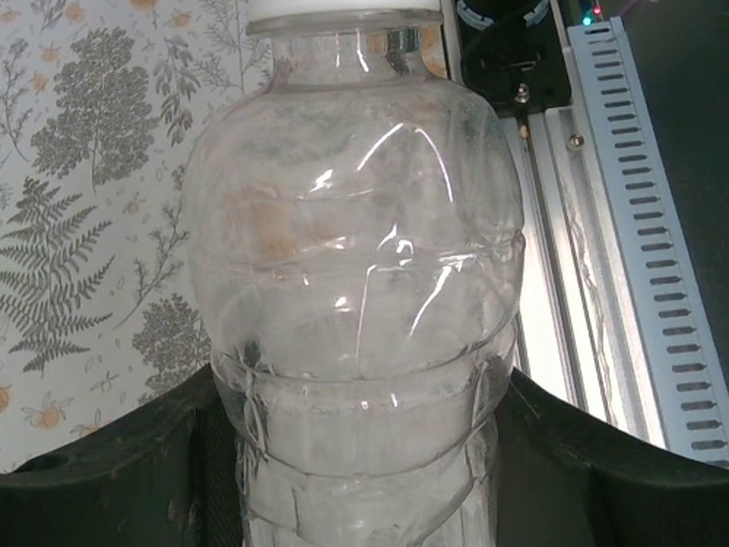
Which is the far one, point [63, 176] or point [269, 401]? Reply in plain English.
That's point [63, 176].

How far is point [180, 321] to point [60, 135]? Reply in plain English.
They're about 19.9cm apart.

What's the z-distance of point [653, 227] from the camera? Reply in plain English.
About 36.9cm.

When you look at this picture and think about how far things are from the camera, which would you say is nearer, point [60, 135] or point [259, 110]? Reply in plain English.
Point [259, 110].

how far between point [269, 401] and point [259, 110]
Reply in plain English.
Roughly 4.8cm.

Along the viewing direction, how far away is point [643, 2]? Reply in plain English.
Estimated at 43.3cm.

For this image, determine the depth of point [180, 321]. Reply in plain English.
Approximately 38.7cm.

